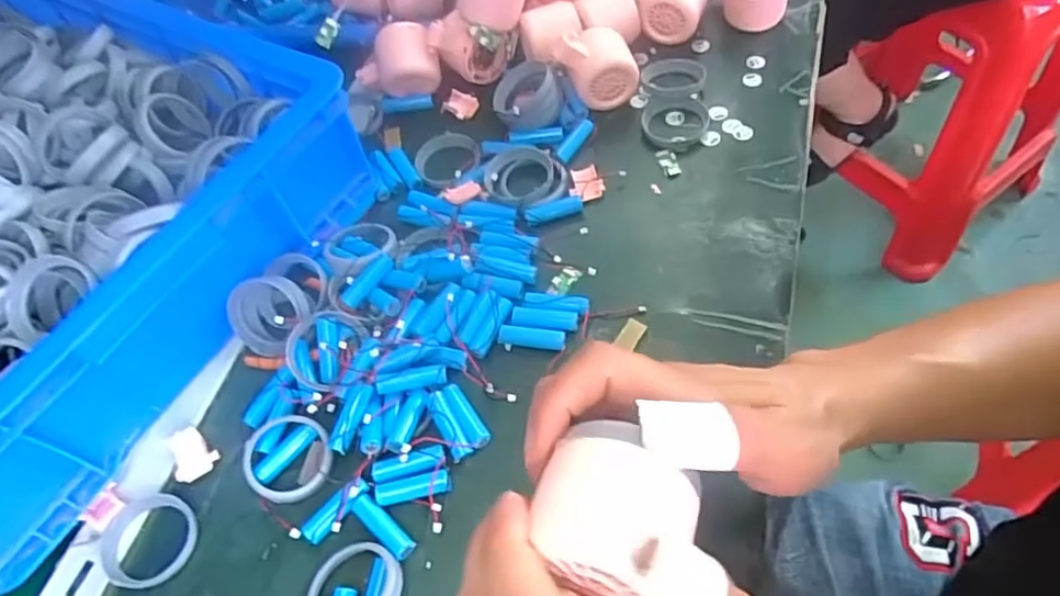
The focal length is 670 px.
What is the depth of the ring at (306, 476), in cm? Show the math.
Endpoints: (287, 414), (287, 504)
True size ≈ 6.3 cm
Apparent size = 504 - 414 = 90 px
Distance from the camera = focal length * true size / apparent size = 670 * 6.3 / 90 = 46.9 cm
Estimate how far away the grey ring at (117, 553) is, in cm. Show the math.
Endpoints: (98, 540), (197, 540)
True size ≈ 6.7 cm
Apparent size = 197 - 98 = 99 px
Distance from the camera = focal length * true size / apparent size = 670 * 6.7 / 99 = 45.3 cm
